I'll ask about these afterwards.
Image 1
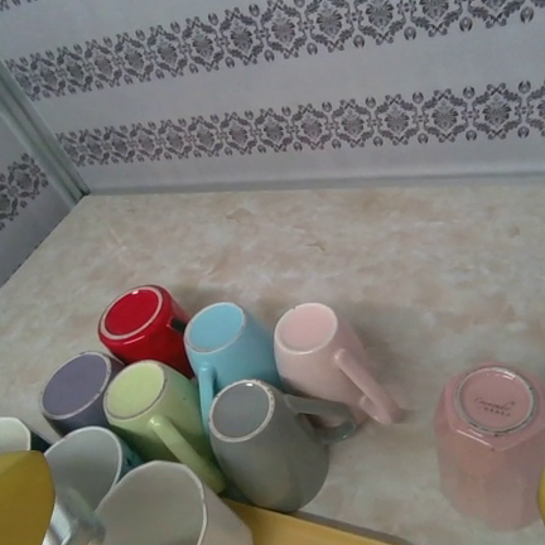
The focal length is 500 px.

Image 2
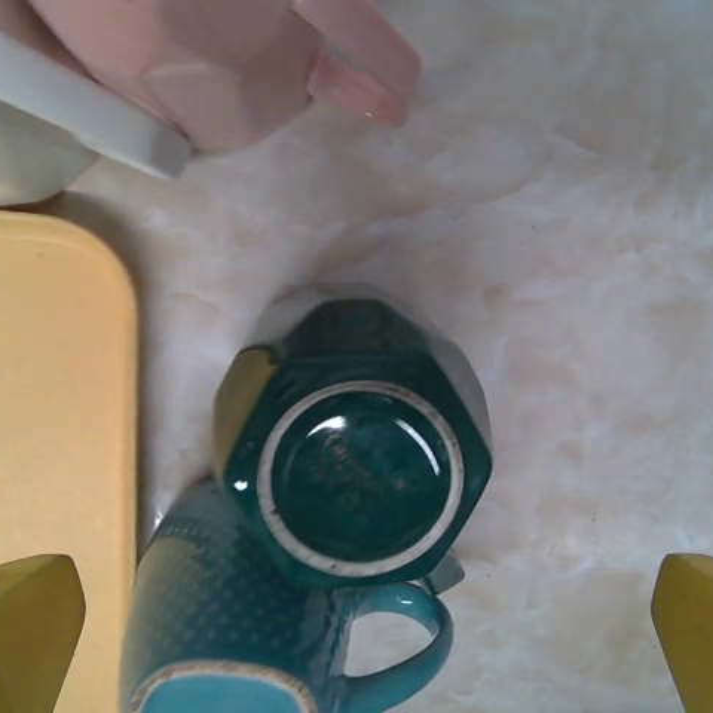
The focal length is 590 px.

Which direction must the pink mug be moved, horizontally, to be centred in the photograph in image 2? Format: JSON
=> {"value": "right"}
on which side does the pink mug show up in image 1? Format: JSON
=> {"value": "right"}
